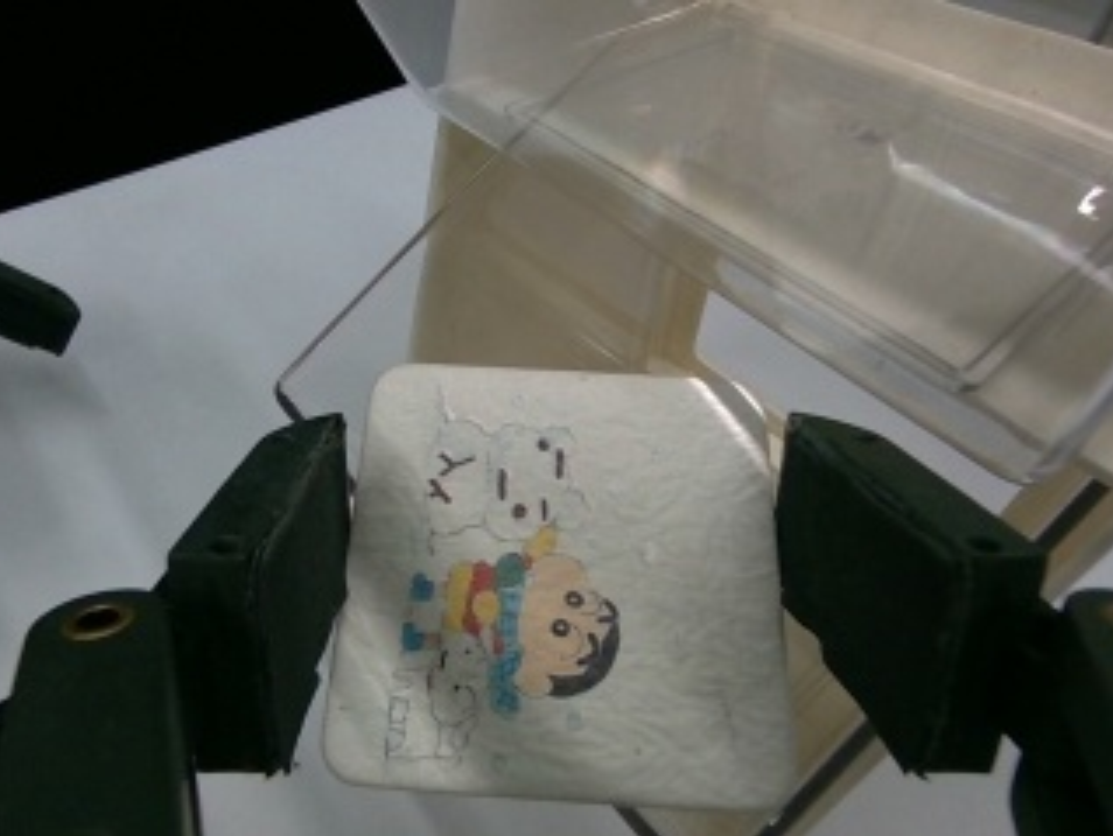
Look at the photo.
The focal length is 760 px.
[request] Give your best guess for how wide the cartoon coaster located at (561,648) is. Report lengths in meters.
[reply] 0.050 m
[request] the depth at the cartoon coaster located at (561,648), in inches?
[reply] 3.3 in
